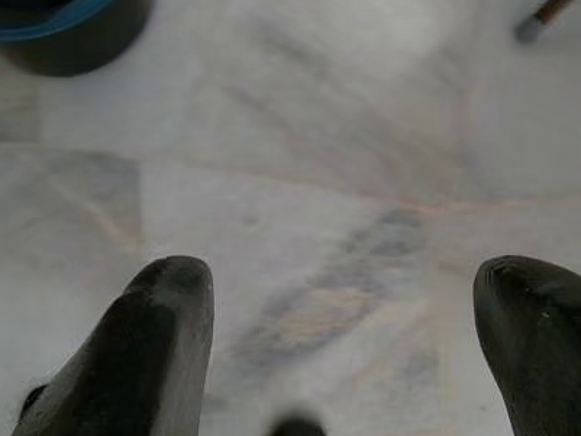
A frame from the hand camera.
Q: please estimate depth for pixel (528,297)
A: 8.1 cm
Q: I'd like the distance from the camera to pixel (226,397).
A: 64.9 cm
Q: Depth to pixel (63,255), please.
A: 67.9 cm
